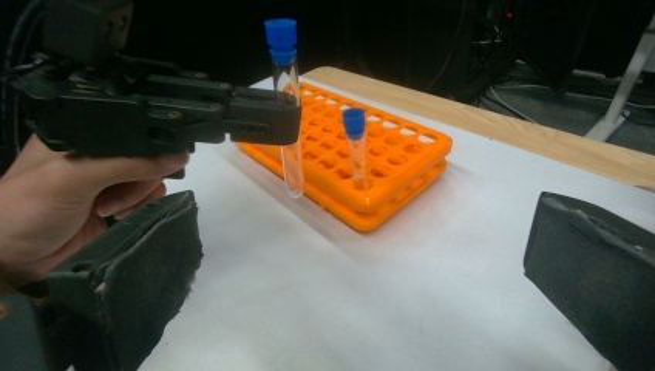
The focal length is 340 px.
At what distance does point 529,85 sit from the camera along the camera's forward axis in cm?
179.9

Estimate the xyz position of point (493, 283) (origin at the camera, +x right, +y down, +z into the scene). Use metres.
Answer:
(0.124, 0.073, 0.248)

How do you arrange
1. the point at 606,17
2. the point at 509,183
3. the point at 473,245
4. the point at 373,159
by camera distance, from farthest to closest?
1. the point at 606,17
2. the point at 509,183
3. the point at 373,159
4. the point at 473,245

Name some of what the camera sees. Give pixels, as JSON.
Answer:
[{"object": "tube", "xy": [292, 169]}]

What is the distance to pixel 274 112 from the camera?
0.185 m

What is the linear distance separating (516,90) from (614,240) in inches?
79.94

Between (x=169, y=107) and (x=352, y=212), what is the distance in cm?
16.9

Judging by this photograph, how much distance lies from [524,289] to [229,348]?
0.214 m

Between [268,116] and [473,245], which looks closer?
[268,116]

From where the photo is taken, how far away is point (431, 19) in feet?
4.523

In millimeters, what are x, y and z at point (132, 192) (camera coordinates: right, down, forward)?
(-117, 5, 200)

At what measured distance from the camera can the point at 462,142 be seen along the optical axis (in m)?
0.389

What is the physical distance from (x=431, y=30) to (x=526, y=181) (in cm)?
128.1

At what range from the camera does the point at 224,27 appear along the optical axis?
1.156 meters

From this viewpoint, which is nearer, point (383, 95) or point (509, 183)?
point (509, 183)

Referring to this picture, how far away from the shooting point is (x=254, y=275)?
10.97 inches

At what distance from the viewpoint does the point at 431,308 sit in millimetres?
239

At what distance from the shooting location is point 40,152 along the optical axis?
0.174m
